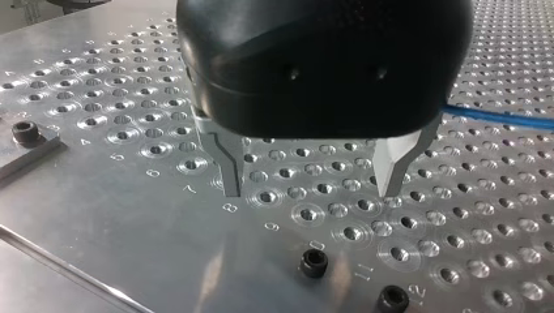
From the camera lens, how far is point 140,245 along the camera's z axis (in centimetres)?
14.7

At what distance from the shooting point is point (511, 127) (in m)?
0.252

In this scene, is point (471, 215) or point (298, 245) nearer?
point (298, 245)

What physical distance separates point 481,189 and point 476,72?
15.5 centimetres

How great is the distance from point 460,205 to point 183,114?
5.90 inches

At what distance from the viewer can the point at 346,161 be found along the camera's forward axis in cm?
20.4

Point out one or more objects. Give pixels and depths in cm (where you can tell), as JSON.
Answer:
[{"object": "perforated metal worktop", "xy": [132, 215], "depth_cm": 15.8}, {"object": "thin blue cable", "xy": [497, 118]}]

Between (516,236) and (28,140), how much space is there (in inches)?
8.68

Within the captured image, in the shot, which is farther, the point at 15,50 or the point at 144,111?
the point at 15,50

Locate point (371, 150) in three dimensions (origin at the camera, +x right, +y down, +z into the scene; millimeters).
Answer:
(49, -10, 214)

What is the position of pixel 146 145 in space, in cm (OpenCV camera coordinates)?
(-6.6, -1.1, 19.4)

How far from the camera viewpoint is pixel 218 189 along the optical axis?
17.6cm

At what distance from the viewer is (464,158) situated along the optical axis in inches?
8.62

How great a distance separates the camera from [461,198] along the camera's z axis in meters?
0.192

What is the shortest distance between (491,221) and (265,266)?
0.356 feet

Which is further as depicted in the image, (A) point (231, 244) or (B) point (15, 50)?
(B) point (15, 50)

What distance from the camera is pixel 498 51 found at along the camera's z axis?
360 mm

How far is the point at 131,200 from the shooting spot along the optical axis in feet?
0.539
